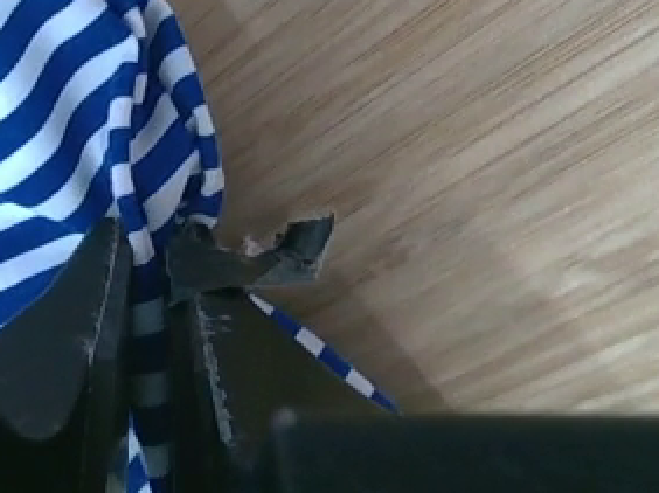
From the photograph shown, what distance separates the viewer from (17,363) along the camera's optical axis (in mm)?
85

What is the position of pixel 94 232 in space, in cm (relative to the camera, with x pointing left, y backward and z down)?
(3.5, -13.4, -0.2)

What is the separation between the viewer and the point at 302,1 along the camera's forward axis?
142 millimetres

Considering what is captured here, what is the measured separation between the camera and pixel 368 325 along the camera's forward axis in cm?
16.7

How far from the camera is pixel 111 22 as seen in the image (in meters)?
0.135

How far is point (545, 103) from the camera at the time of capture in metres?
0.141

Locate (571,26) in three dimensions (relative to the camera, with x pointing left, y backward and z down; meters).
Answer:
(-0.034, -0.135, -0.031)

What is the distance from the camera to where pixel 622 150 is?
14.2cm

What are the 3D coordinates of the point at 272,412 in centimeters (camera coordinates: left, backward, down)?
(0.5, -7.8, 1.3)

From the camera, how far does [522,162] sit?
0.479 ft

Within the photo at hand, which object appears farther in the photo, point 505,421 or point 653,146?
point 653,146

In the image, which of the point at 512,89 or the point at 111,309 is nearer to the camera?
the point at 111,309

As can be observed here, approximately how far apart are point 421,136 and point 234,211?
3.6cm

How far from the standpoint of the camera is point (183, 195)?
0.460 feet

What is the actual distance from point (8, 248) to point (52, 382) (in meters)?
0.080

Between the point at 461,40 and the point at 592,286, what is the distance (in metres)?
0.044

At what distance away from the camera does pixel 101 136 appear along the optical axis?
0.141 m

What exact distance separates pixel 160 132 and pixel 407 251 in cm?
4.7

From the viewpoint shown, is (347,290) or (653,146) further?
(347,290)

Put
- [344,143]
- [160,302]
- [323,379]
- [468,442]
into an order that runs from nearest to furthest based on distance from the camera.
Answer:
1. [468,442]
2. [323,379]
3. [160,302]
4. [344,143]

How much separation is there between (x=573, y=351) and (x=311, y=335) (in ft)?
0.138

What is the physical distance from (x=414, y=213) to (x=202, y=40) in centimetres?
4.5

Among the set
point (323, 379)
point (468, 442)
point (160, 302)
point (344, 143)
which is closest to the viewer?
point (468, 442)
